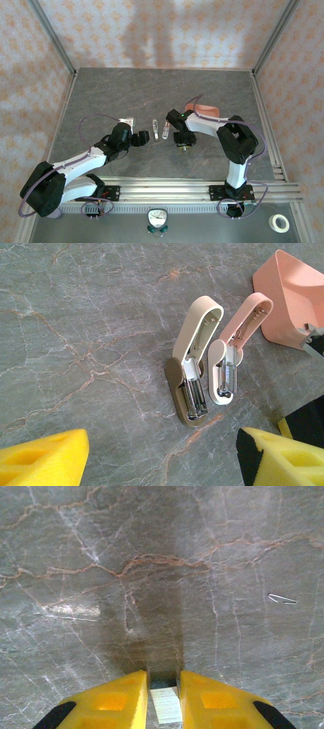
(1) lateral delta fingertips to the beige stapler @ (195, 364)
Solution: 2.9 centimetres right
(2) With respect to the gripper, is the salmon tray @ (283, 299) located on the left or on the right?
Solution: right
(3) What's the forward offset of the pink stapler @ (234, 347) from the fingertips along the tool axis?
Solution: about 13.2 centimetres
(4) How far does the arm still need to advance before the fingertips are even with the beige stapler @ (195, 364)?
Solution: about 9.2 centimetres
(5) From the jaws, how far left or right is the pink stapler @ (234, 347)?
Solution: 7.7 centimetres right
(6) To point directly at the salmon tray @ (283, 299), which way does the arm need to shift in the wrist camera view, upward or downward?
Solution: up
